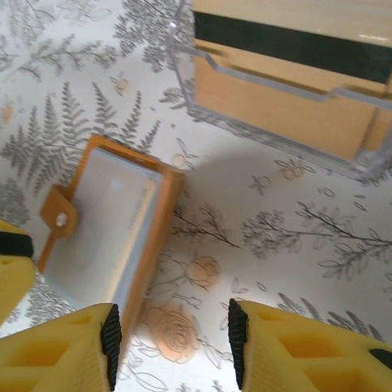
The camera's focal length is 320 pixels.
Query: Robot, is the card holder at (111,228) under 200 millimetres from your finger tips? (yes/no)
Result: Yes.
